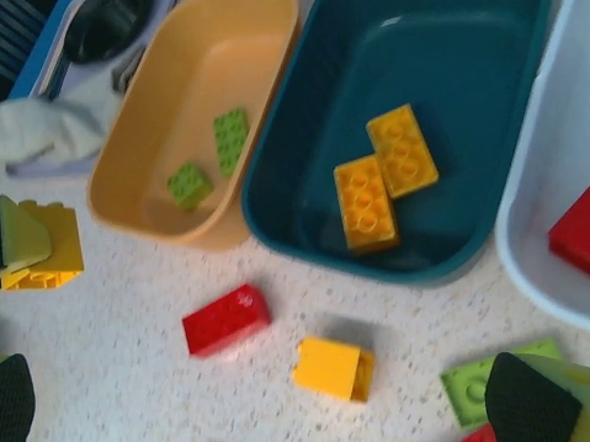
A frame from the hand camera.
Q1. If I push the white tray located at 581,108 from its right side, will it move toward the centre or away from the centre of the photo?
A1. toward the centre

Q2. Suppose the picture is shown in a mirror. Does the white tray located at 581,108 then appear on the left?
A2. yes

